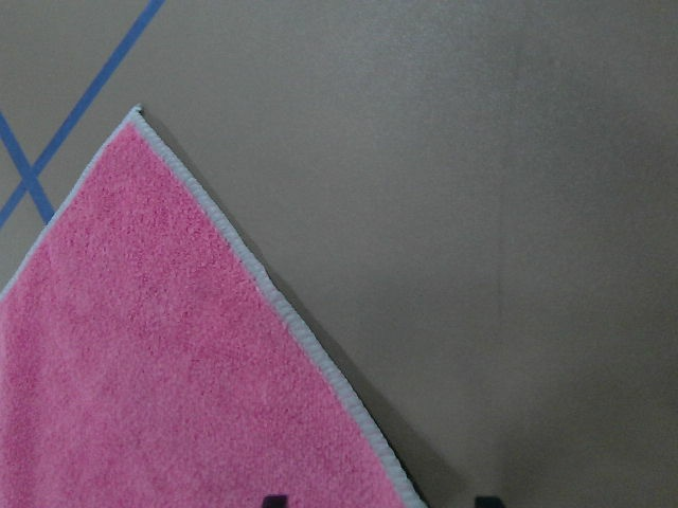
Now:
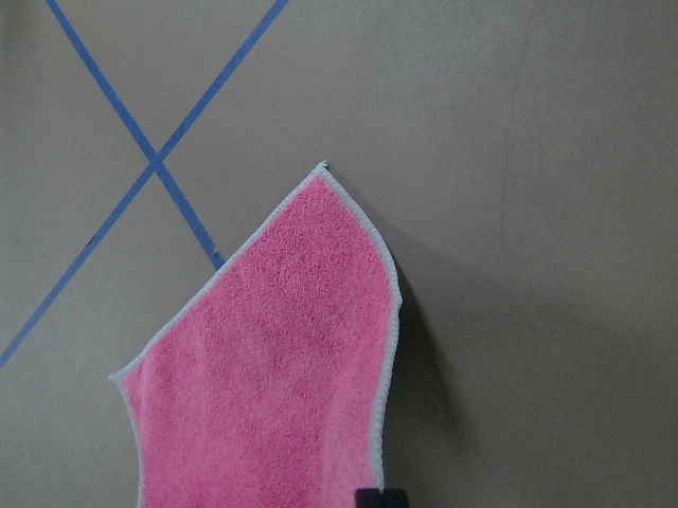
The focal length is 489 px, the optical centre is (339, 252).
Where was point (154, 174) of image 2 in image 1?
[26, 193]
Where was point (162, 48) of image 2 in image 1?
[43, 28]
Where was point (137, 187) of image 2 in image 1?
[6, 213]
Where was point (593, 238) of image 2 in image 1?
[648, 303]
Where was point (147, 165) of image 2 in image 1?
[20, 183]
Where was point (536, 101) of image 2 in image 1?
[546, 83]
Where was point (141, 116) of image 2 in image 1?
[15, 118]
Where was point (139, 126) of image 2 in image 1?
[12, 131]
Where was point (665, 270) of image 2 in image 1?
out of view
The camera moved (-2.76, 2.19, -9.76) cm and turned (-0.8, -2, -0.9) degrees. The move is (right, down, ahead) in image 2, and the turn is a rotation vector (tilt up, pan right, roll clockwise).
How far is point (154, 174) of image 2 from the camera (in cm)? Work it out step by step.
Match in image 1: (26, 193)
Lens distortion: small
Corrected for the turn = (26, 193) rotated by (0.8, 2, 0.9) degrees = (50, 183)
Shift in x = 50 - 154 = -104 px
Pixels from centre = 50 - 339 = -289 px
Depth = (focal length * move right - pixels from centre * move ahead) / shift = (489 * (-2.76) - (-289) * (-9.76)) / (-104) = (-1349.64 - 2820.64) / (-104) = -4170.28 / (-104) = 40.1 cm
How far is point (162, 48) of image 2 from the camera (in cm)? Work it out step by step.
Match in image 1: (43, 28)
Lens distortion: small
Corrected for the turn = (43, 28) rotated by (0.8, 2, 0.9) degrees = (68, 20)
Shift in x = 68 - 162 = -94 px
Pixels from centre = 68 - 339 = -271 px
Depth = (focal length * move right - pixels from centre * move ahead) / shift = (489 * (-2.76) - (-271) * (-9.76)) / (-94) = (-1349.64 - 2644.96) / (-94) = -3994.6 / (-94) = 42.5 cm
